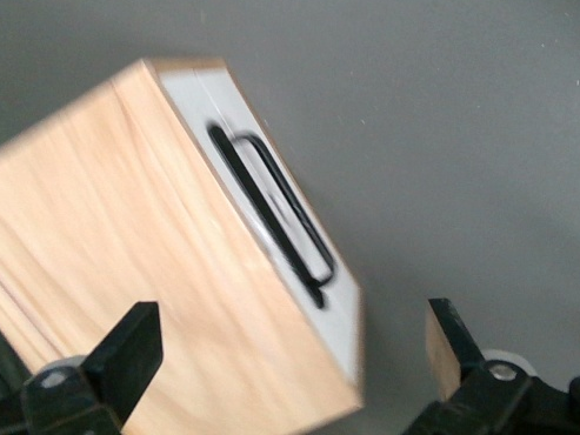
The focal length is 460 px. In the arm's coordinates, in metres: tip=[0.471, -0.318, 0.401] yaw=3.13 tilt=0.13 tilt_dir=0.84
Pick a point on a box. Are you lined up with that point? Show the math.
Box: pixel (97, 259)
Going straight down, the gripper lands at: (344, 145)
Error right in the image ≈ -0.204 m
Error up in the image ≈ -0.064 m
Image right, in the arm's axes = (cos(yaw), sin(yaw)) = (cos(3.13), sin(3.13)) = (-1.000, 0.012)
Image up, in the arm's axes = (-sin(yaw), cos(yaw)) = (-0.012, -1.000)
Move = error right × image right + error up × image up = -0.204 × (-1.000, 0.012) + (-0.064) × (-0.012, -1.000) = (0.205, 0.062) m
New position = tip + move = (0.471, -0.318) + (0.205, 0.062) = (0.676, -0.256) m
Length of the move = √(0.205² + 0.062²) = 0.214 m
Lined up (within 0.02 m)? 0.214 ≥ 0.02, so no
